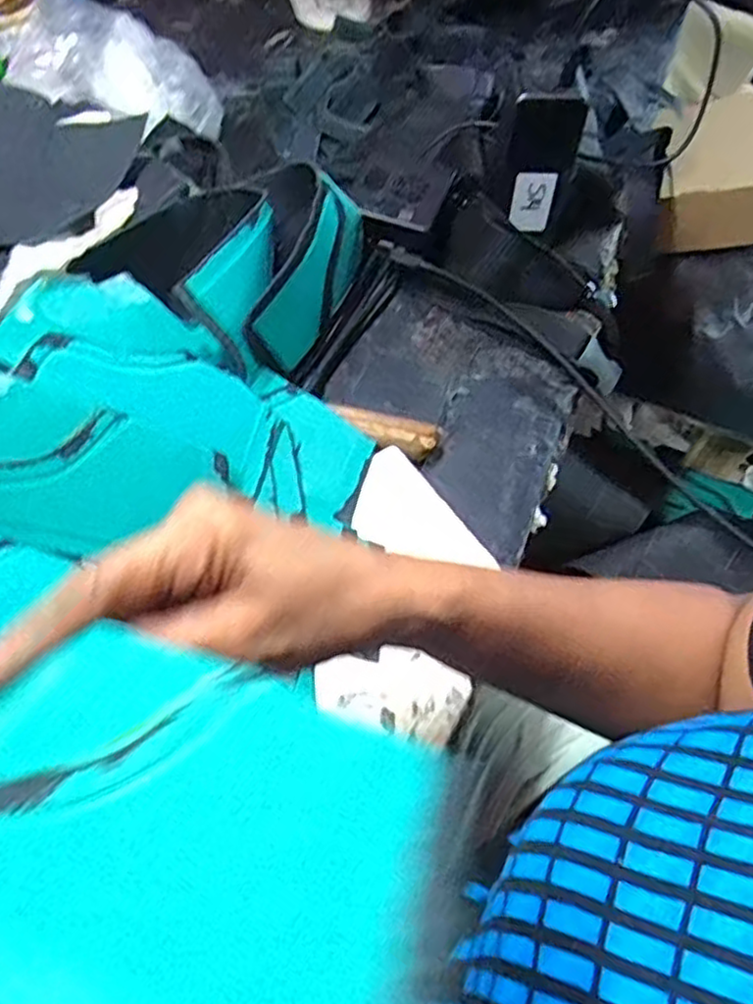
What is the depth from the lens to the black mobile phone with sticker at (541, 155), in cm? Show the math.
Opposite edges: (555, 93), (526, 234)
Real size parallel to the image plane ≈ 10.9 cm
Size in the image = √((555 − 526)² + (234 − 93)²) = 144 px
Focal length ≈ 720 px
Depth = focal length × real size ÷ size in the image = 720 × 10.9 ÷ 144 = 54.5 cm
